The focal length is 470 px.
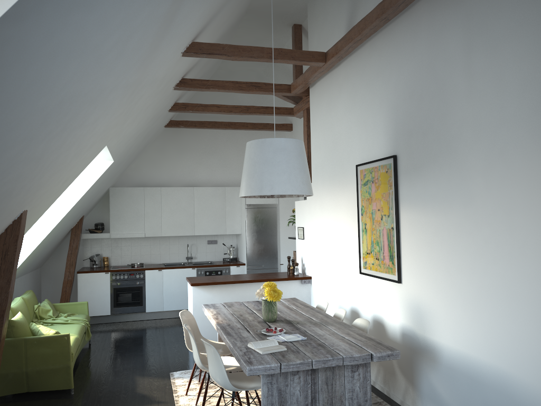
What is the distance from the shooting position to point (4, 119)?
2.30 metres

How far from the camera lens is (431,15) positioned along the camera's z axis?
12.5 feet

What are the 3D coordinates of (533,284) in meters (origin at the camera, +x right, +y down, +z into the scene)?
(1.60, 0.49, 2.84)

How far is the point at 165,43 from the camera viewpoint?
3974 mm

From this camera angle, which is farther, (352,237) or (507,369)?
(352,237)

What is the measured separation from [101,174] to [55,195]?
5.65 feet

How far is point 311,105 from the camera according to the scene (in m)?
6.50

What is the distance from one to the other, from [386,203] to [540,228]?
1771 mm

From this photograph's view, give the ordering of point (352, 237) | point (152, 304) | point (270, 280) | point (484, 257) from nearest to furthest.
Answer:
point (484, 257)
point (352, 237)
point (270, 280)
point (152, 304)

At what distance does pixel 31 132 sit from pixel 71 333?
3.53 meters

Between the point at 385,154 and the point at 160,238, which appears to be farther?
the point at 160,238

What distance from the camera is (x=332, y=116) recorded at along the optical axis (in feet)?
19.1

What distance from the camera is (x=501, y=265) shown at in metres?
3.10

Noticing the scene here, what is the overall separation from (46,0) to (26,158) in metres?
1.51

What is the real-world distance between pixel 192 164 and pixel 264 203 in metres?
1.68

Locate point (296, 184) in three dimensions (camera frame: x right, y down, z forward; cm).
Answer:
(23, -16, 412)

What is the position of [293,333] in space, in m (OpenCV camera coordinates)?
(0.19, 1.09, 3.91)

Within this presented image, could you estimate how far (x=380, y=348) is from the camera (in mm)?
3425

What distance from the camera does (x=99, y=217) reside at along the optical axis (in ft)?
28.8

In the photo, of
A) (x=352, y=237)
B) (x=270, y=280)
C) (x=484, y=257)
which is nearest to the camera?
(x=484, y=257)

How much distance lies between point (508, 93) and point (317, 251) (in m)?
3.72

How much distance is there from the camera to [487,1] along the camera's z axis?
319 cm
